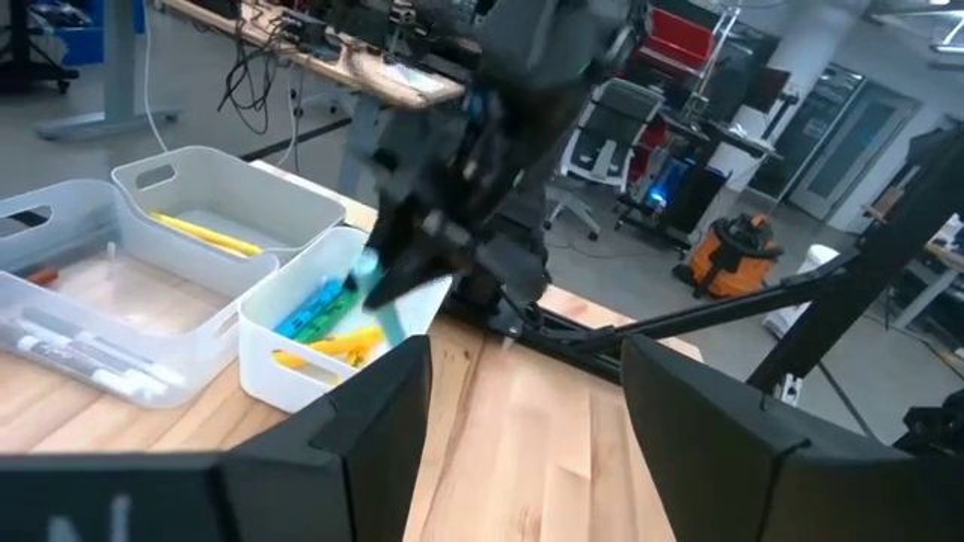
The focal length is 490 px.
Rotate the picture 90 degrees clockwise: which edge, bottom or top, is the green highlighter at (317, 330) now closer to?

top

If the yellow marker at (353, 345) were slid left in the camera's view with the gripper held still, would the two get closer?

no

